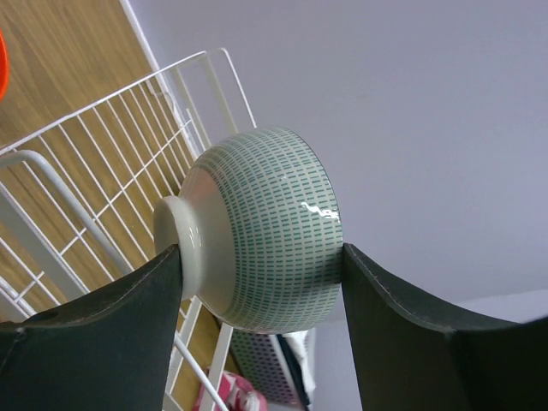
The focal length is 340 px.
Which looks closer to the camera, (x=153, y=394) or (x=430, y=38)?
(x=153, y=394)

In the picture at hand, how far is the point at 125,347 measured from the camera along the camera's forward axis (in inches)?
3.30

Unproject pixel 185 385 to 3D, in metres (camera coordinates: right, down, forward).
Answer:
(-0.121, 0.238, 0.445)

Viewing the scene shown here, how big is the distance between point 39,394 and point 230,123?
1.754ft

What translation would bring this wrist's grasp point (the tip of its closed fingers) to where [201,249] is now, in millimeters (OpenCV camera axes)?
(-24, -3, -14)

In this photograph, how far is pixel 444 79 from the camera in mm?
554

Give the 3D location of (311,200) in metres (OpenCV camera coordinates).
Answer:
(0.014, -0.003, 0.132)

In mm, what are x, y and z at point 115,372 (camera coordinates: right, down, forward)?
(-38, 39, 78)

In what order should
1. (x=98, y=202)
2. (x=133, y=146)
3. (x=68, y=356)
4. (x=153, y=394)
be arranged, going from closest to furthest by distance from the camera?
(x=68, y=356)
(x=153, y=394)
(x=98, y=202)
(x=133, y=146)

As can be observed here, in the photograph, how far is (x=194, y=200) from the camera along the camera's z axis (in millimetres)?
140

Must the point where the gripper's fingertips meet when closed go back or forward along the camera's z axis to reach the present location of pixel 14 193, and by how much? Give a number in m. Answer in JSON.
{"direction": "forward", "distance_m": 0.136}

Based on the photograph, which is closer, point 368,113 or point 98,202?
point 98,202

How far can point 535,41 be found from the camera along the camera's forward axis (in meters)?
0.509

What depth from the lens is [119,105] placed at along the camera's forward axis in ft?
1.483

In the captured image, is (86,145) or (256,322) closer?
(256,322)

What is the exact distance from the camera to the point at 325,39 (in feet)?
1.772

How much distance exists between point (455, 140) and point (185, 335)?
55.1cm

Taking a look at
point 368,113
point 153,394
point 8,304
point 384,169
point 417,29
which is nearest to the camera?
point 153,394

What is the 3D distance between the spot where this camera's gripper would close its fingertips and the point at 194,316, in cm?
29.6

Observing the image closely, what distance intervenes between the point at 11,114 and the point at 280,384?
0.524 meters

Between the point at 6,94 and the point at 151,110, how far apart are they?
0.781 feet

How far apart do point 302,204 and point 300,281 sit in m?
0.031

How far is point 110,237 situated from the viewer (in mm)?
381

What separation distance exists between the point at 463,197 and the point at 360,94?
0.296 m

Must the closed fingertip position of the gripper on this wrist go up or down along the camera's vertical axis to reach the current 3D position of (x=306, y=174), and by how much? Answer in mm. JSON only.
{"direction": "up", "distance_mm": 33}

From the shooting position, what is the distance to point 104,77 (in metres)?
0.436

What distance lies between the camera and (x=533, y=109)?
0.557 meters
